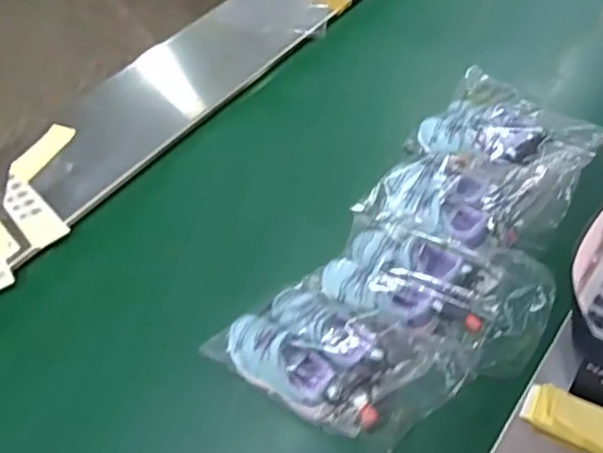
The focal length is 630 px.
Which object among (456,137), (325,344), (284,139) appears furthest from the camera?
(284,139)

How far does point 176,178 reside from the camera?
1.202 meters

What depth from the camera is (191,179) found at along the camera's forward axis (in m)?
1.207

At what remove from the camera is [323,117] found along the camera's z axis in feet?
4.186

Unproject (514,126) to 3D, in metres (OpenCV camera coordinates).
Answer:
(0.373, -0.174, 1.035)

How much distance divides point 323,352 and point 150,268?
1.351 ft

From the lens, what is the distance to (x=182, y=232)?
1.177 metres

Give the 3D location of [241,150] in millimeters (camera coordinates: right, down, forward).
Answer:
(-106, -150, 1237)

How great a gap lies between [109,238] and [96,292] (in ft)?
0.324

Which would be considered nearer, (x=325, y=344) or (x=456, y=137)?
(x=325, y=344)

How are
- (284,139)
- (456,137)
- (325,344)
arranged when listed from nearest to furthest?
(325,344), (456,137), (284,139)

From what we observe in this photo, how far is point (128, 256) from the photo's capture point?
1.123m

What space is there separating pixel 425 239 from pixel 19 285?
0.632m

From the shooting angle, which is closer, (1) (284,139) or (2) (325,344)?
(2) (325,344)

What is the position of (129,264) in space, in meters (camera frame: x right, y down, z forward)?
(-0.280, 0.061, 1.120)

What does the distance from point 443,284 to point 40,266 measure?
0.639 m

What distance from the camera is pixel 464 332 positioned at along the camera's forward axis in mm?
870

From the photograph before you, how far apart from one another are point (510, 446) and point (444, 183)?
40.3cm

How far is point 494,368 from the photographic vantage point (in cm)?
84.1

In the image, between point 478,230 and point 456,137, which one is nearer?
point 478,230

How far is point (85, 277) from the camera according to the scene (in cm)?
108.4

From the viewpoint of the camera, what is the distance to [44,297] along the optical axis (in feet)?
3.427

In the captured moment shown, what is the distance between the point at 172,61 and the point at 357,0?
1.465 ft
